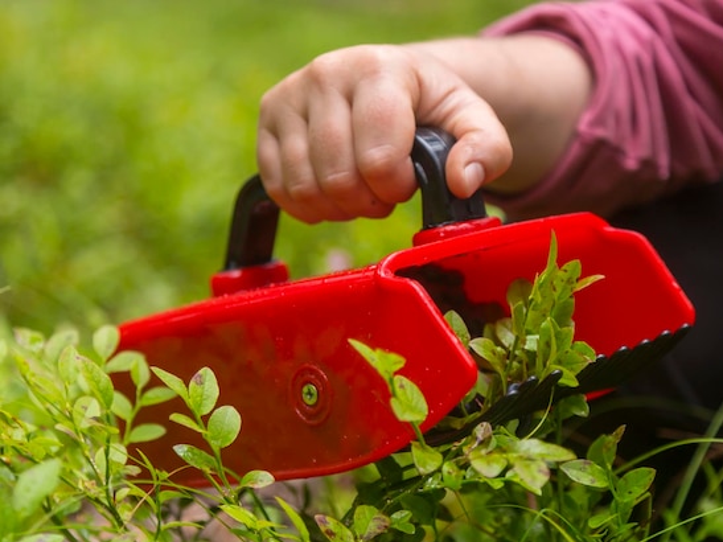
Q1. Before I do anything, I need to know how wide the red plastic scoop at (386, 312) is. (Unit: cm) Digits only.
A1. 14.0

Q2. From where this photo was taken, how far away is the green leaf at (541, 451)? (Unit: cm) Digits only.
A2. 63.3

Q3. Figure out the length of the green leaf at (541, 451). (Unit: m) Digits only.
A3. 0.027

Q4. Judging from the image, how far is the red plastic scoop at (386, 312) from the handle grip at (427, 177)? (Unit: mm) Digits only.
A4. 98

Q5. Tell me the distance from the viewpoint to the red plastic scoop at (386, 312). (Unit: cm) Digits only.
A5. 69.3

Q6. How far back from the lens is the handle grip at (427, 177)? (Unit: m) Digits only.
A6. 0.766

